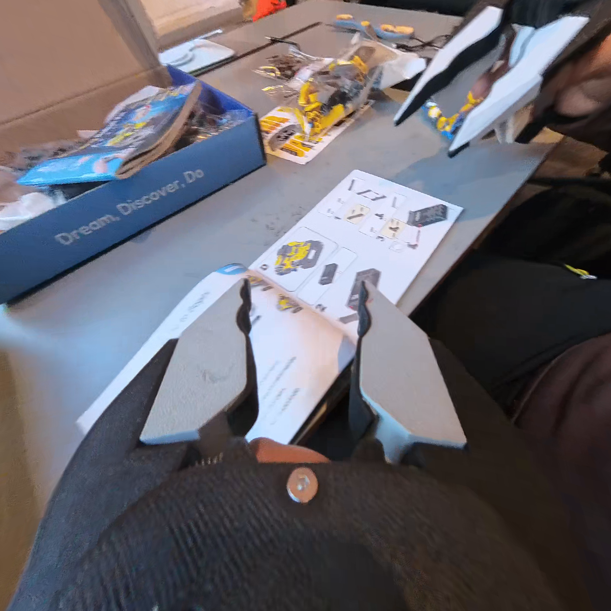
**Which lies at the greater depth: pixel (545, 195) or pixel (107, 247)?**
Pixel (545, 195).

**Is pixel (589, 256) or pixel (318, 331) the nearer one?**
Pixel (318, 331).

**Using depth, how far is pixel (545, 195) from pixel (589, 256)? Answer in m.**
~0.18 meters.

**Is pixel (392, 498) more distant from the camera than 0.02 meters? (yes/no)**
Yes.

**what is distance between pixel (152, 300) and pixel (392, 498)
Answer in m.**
~0.24 meters.

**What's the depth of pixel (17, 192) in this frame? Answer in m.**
~0.25 meters.

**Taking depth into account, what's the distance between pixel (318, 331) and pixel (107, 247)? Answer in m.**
~0.24 meters.

